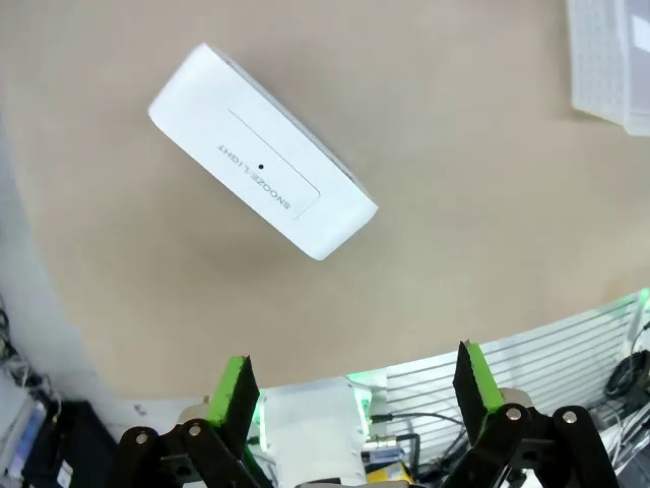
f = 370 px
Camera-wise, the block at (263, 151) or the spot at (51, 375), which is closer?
block at (263, 151)
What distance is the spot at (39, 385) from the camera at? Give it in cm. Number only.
142.6
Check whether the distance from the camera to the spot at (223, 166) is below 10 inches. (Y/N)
Y
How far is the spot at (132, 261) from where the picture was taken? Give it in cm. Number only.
26.6
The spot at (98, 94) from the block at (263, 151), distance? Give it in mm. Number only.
149
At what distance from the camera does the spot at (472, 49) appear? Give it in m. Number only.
0.236
